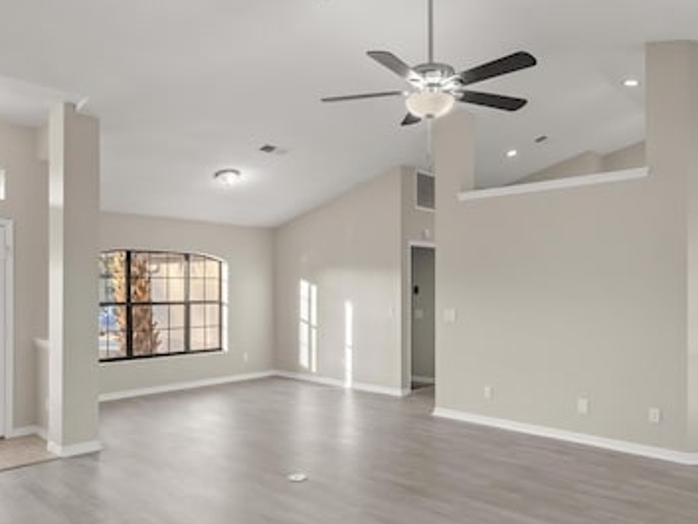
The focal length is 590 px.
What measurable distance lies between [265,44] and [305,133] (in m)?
1.93

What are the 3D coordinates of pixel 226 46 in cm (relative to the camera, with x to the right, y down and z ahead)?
(-96, -167, 466)

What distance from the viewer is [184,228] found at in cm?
847

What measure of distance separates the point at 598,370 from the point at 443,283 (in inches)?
75.0

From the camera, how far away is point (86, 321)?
17.0 ft

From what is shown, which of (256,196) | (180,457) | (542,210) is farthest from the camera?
(256,196)

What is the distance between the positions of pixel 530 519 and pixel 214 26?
13.2 ft

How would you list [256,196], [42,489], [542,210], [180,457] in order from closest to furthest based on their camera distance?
[42,489] → [180,457] → [542,210] → [256,196]

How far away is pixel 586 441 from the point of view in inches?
215

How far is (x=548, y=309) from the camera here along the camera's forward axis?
584 cm

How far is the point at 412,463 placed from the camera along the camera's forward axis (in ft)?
16.0

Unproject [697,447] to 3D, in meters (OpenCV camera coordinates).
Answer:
(2.85, 1.53, 4.91)

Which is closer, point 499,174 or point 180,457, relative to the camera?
point 180,457

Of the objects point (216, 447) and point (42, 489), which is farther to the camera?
point (216, 447)

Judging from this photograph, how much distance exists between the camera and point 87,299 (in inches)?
205

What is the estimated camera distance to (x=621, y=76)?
5995 millimetres

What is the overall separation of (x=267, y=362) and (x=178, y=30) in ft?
20.5

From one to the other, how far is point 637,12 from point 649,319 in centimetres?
246

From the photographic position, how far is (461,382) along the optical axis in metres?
6.51

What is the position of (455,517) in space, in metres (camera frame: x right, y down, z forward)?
(0.68, 1.63, 3.74)

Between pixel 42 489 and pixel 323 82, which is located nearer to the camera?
pixel 42 489

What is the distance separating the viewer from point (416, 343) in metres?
9.32

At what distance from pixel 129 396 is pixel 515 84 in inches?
236
